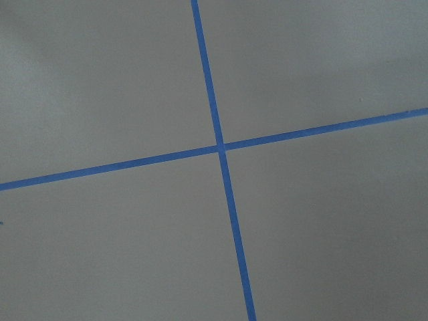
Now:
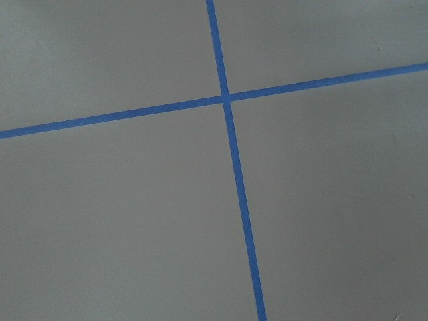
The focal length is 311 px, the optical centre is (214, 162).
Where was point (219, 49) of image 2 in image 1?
[214, 102]
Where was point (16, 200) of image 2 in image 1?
[26, 246]
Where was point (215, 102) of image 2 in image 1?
[211, 151]
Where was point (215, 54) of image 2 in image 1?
[210, 107]
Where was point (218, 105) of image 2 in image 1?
[214, 154]
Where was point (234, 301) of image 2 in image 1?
out of view
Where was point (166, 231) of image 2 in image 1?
[166, 274]
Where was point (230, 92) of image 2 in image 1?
[225, 142]
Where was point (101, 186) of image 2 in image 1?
[106, 232]
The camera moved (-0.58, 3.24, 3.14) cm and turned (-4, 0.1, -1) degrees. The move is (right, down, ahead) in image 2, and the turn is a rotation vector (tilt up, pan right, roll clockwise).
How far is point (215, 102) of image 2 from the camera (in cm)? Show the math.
Same point in image 1: (211, 151)
Lens distortion: small
With the camera's turn undone = (211, 151) rotated by (4, -0.1, 1) degrees = (211, 129)
Shift in y = 129 - 102 = 27 px
Pixels from centre = 129 - 162 = -33 px
Depth = (focal length * move down - pixels from centre * move ahead) / shift = (311 * 3.24 - (-33) * 3.14) / 27 = (1007.64 - (-103.62)) / 27 = 1111.26 / 27 = 41.2 cm
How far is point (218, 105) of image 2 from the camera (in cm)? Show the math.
Same point in image 1: (214, 154)
Lens distortion: small
With the camera's turn undone = (214, 154) rotated by (4, -0.1, 1) degrees = (214, 132)
Shift in y = 132 - 105 = 27 px
Pixels from centre = 132 - 162 = -30 px
Depth = (focal length * move down - pixels from centre * move ahead) / shift = (311 * 3.24 - (-30) * 3.14) / 27 = (1007.64 - (-94.2)) / 27 = 1101.84 / 27 = 40.8 cm
